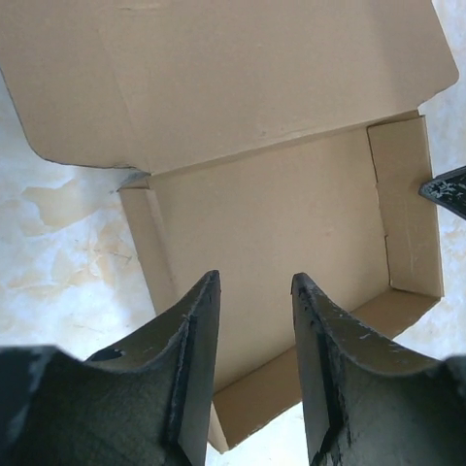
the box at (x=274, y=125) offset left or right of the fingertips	0.8 cm right
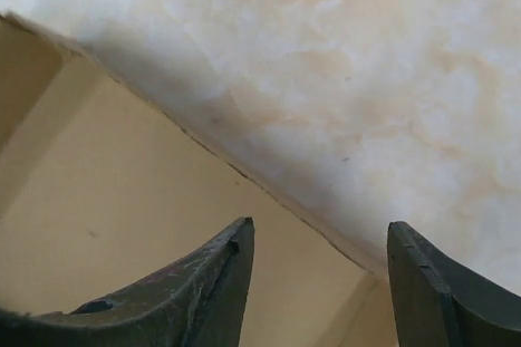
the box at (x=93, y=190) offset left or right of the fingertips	14.6 cm left
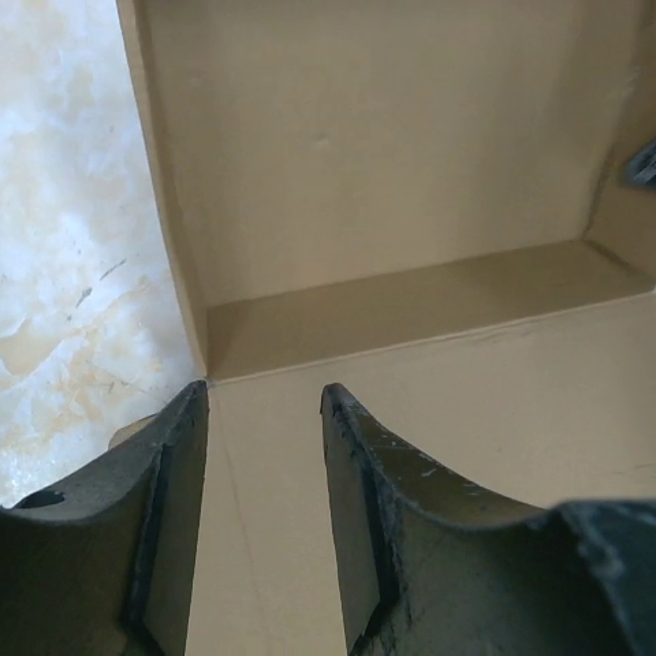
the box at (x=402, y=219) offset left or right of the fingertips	7.6 cm right
